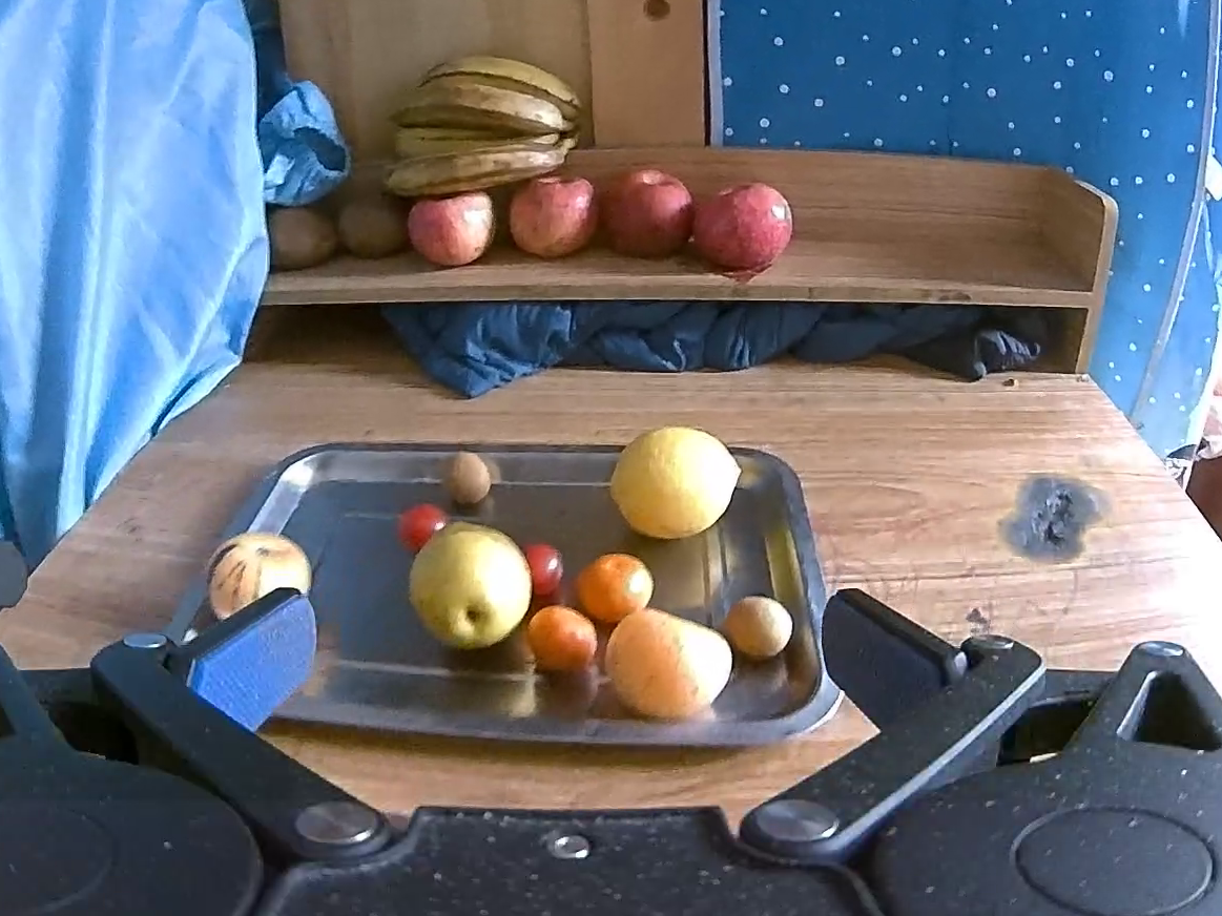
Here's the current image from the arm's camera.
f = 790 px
Compared with the yellow lemon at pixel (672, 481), is the tray at pixel (380, 675) on the right or the left in the picture?
left
Is the yellow lemon less than 1 inch in width?
no
what's the camera-frame offset from the red cherry tomato at pixel (544, 562) to the yellow lemon at pixel (672, 481) (left/right, up/down, forward/back)? Measure in inches.
2.5 inches to the right, then 1.5 inches up, then 0.6 inches forward
